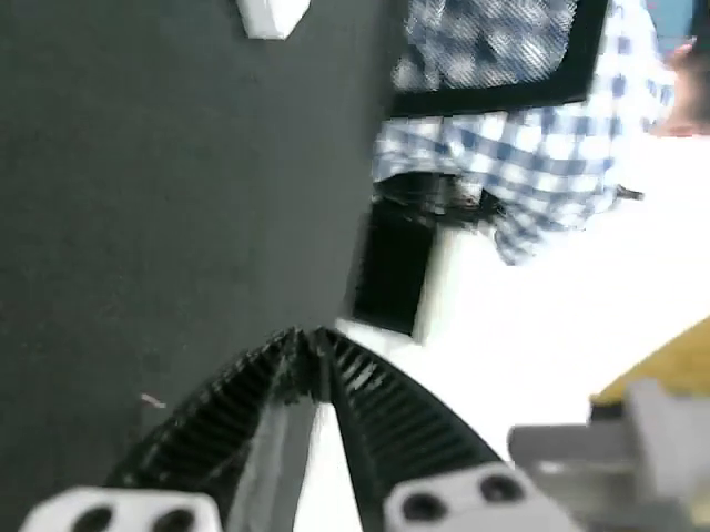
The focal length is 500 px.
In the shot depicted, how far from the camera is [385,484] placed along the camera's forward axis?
82 mm

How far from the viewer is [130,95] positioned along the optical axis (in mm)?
193

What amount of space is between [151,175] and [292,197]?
0.530 ft

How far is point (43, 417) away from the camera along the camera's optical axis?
0.606 feet

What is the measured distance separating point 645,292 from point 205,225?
137.5 centimetres

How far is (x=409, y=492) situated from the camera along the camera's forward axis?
0.077 m

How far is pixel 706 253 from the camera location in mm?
1321

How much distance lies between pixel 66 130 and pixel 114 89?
0.027 metres

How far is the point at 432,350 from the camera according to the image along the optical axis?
1.413 m

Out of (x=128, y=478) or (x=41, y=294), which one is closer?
(x=128, y=478)

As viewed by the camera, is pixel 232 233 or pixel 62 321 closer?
pixel 62 321

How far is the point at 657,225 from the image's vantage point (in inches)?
53.87

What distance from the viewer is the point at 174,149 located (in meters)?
0.227

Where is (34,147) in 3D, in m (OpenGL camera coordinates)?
(-0.098, 0.035, -0.158)

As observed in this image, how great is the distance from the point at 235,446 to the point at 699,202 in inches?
62.88

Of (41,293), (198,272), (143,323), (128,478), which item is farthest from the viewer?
(198,272)

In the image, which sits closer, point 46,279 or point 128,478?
point 128,478

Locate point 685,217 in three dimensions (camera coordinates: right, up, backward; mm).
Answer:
(901, 113, -1354)

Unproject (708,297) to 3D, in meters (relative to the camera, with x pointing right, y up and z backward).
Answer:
(0.922, -0.097, -1.293)

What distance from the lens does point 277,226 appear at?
0.357m

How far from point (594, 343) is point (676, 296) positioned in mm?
242

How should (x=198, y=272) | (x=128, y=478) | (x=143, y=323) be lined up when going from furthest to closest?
(x=198, y=272) > (x=143, y=323) > (x=128, y=478)

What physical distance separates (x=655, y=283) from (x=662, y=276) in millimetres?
27
